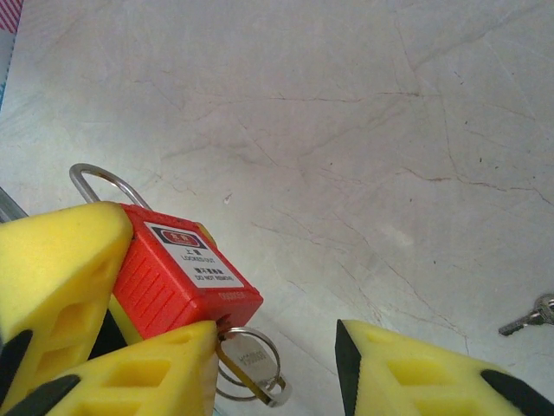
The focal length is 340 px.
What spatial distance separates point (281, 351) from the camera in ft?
0.822

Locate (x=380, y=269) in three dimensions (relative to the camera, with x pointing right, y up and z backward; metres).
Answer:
(0.068, -0.038, -0.214)

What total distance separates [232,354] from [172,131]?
0.271 m

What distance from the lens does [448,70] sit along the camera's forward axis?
198 mm

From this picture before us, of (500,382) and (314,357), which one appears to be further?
(314,357)

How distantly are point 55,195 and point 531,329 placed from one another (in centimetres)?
50.5

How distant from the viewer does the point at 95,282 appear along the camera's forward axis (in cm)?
9.2

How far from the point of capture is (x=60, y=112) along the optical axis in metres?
0.447

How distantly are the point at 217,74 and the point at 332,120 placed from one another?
122 mm

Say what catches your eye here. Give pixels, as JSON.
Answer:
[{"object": "shackle", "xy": [98, 178]}]

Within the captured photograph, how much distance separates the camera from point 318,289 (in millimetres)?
237

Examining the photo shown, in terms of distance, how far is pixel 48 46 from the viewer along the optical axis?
474mm

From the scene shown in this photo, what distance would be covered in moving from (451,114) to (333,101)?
7.6 cm

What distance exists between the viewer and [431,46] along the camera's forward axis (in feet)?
0.667

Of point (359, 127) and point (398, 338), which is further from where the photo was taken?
point (359, 127)

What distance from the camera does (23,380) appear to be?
86 millimetres

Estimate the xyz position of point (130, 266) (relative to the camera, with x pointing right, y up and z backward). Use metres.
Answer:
(-0.041, -0.016, -0.097)
